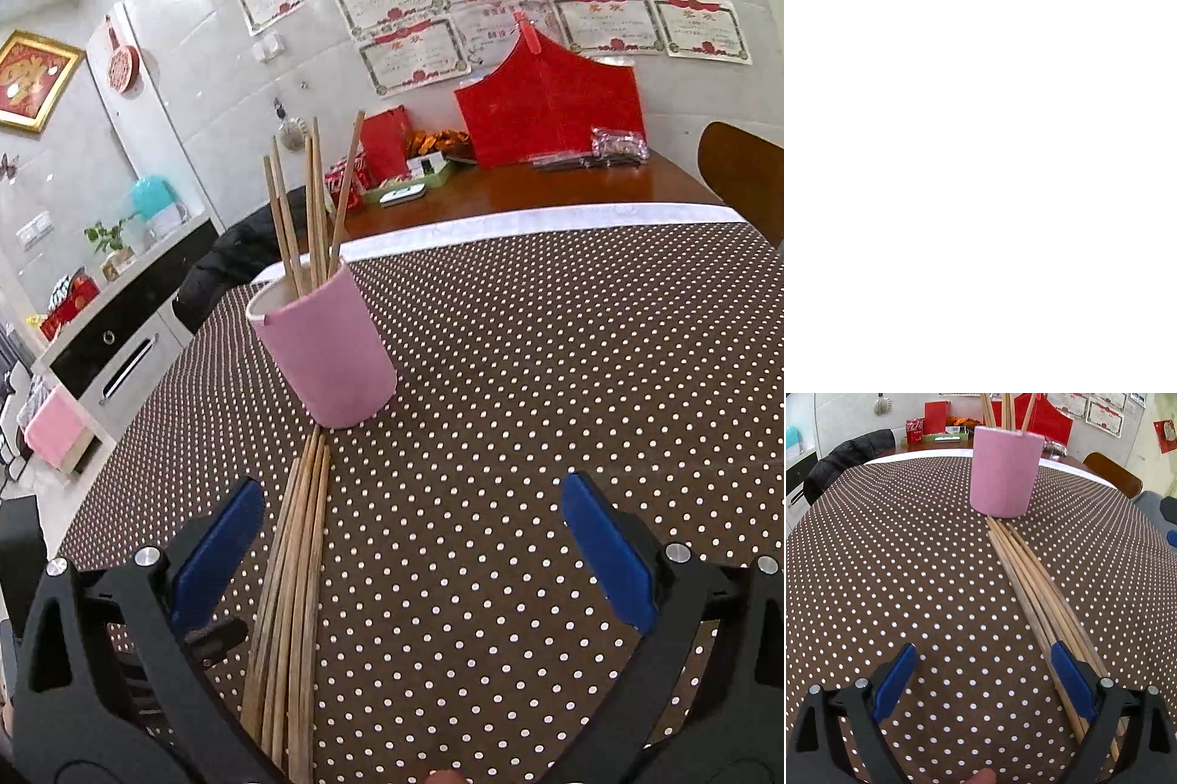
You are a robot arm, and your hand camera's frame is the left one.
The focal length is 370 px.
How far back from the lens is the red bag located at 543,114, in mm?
567 mm
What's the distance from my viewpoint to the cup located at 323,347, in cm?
24.1 cm
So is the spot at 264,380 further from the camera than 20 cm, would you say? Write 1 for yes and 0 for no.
1
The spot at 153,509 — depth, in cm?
30.7 cm
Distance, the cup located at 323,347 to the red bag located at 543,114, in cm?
72.5 cm
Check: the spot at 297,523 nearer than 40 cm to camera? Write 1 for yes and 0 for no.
1
